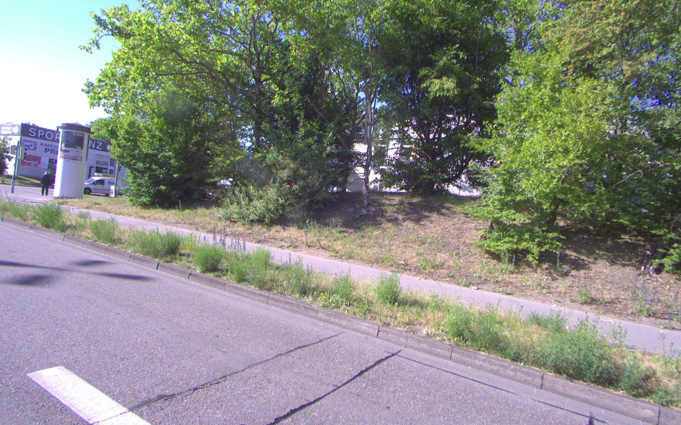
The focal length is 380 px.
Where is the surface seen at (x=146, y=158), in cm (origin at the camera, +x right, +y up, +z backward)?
(-850, 226, -1688)

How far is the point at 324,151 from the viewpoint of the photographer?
15508 millimetres

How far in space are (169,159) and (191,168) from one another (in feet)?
5.54

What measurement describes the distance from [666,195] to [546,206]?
7.88ft

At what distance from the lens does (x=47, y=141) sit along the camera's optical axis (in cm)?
4763

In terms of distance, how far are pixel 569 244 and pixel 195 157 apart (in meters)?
14.7

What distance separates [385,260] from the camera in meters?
10.3

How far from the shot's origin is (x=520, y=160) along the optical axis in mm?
9373

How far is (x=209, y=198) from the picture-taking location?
17876 mm

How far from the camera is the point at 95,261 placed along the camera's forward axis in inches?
311

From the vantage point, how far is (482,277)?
920 cm

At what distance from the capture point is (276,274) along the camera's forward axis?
7.44 metres

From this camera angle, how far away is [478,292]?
826 cm

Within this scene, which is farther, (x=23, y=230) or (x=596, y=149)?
(x=23, y=230)

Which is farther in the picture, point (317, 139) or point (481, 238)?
point (317, 139)

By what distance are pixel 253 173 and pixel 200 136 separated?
12.9 ft

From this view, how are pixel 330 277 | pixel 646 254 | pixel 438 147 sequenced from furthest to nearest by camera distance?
1. pixel 438 147
2. pixel 646 254
3. pixel 330 277

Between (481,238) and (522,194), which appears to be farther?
(481,238)

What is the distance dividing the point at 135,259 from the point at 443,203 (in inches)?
404

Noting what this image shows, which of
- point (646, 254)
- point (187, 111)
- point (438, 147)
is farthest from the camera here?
point (187, 111)

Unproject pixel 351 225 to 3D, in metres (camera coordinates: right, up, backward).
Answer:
(0.38, -0.43, -13.08)

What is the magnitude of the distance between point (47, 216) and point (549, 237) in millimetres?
13369

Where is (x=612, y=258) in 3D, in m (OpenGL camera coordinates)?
(6.69, -1.09, -9.41)
